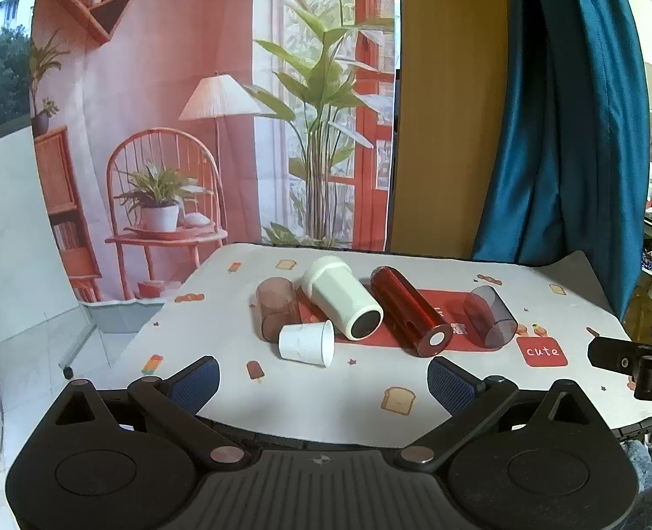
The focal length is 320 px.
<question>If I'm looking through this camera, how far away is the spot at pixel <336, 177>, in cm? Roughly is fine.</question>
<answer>92 centimetres</answer>
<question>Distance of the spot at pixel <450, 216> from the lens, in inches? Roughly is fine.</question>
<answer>32 inches</answer>
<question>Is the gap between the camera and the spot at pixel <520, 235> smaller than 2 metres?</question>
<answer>Yes</answer>
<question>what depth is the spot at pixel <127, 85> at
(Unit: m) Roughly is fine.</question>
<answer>0.73 metres</answer>
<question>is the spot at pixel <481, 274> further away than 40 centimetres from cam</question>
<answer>Yes</answer>
